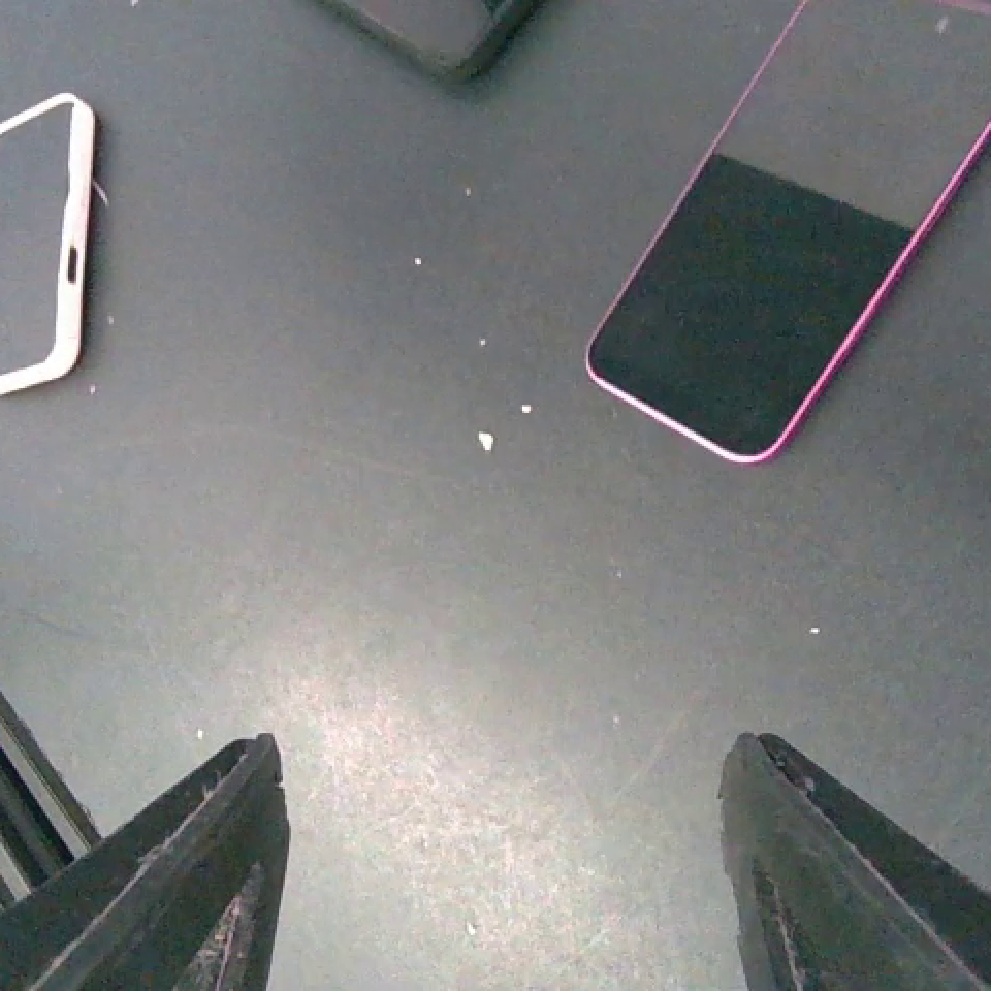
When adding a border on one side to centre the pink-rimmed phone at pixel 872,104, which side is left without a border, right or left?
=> left
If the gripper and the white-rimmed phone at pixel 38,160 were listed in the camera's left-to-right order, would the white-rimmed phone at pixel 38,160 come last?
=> no
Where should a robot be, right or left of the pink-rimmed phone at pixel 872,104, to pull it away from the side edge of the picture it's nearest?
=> left
